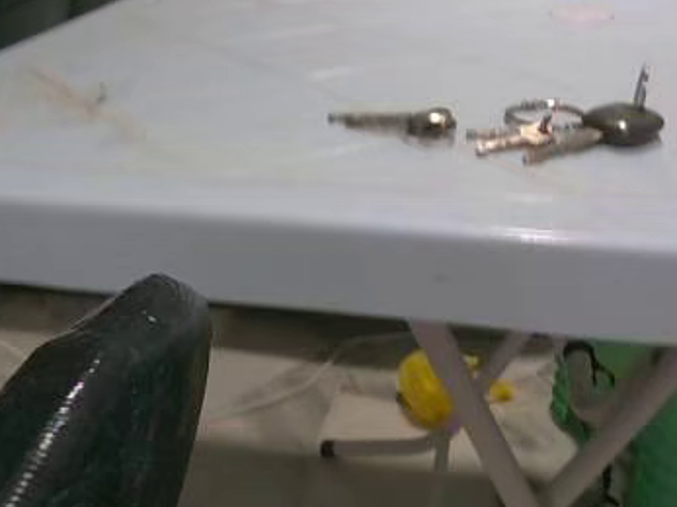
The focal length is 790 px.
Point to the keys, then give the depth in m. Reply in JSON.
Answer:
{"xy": [523, 133], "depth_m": 0.372}

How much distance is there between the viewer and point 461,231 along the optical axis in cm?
29.4

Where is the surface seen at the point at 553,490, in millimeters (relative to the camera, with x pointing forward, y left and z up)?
(617, -170, -188)

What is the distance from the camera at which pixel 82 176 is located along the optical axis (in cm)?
35.1

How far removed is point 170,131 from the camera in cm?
39.9

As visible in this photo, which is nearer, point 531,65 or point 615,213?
point 615,213

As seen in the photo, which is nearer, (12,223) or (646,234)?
(646,234)

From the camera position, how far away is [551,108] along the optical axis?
0.409 meters

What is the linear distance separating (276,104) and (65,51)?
0.184 meters

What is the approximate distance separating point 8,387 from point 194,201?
255 mm

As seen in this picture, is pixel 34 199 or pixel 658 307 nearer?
pixel 658 307

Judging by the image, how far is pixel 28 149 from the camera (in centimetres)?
38.2

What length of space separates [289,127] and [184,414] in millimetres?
319

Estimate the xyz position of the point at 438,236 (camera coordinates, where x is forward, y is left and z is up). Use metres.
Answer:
(0.295, -0.037, 0.006)

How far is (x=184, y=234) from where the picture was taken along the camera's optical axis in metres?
0.319

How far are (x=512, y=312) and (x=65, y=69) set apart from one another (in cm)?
33.7

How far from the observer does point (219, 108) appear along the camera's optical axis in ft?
1.403

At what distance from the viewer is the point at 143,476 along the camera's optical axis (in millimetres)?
77
